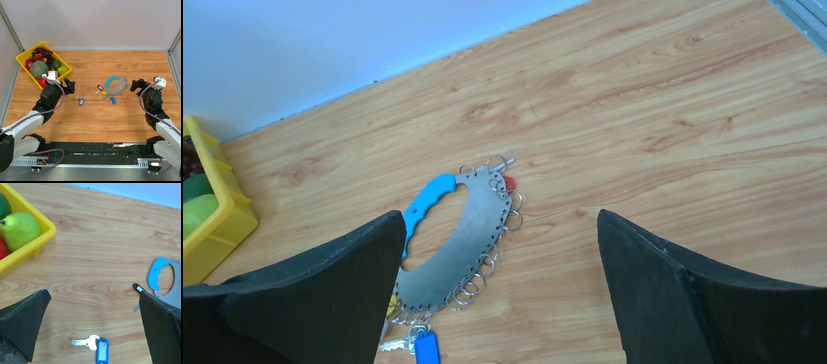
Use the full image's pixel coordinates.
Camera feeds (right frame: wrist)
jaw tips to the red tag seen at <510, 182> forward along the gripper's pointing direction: 149 mm
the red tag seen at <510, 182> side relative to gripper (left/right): right
